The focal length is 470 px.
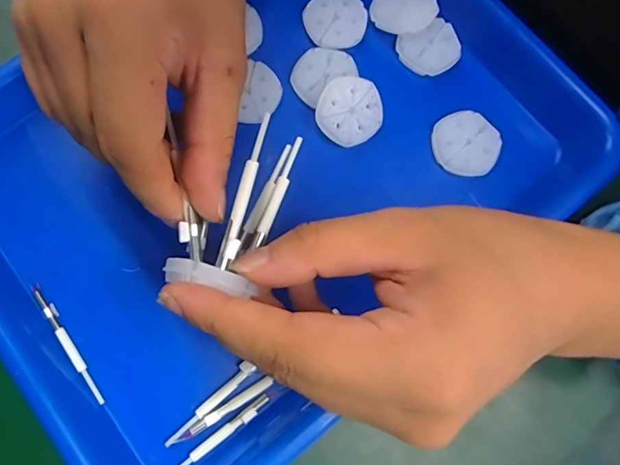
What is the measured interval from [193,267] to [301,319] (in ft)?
0.15

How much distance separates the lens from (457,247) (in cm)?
17.4

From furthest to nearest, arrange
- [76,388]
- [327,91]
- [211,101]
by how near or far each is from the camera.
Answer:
[327,91] > [76,388] > [211,101]

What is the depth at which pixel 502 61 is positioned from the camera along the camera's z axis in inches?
12.41

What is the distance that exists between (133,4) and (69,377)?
18.5cm

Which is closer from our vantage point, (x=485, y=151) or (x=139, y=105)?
(x=139, y=105)

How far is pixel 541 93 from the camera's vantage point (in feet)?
1.00

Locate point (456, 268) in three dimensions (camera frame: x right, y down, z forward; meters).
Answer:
(0.046, 0.011, 0.166)

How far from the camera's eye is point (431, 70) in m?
0.29

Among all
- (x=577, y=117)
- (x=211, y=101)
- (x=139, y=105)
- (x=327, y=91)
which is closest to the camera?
(x=139, y=105)

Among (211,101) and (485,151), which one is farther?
(485,151)

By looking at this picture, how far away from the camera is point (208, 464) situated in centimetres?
22.6

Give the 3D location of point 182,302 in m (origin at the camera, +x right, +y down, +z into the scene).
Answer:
(-0.046, 0.024, 0.160)

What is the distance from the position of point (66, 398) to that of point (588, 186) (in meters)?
0.29

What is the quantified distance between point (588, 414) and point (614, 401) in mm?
15

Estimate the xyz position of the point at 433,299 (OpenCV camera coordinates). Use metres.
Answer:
(0.037, 0.021, 0.157)

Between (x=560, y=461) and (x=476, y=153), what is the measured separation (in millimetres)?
166

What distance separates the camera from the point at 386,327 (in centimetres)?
15.2

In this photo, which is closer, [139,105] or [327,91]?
[139,105]

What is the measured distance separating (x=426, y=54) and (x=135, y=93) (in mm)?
205

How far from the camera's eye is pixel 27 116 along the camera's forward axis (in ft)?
0.80

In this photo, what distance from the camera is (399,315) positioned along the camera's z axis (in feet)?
0.51

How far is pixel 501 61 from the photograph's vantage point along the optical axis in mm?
316
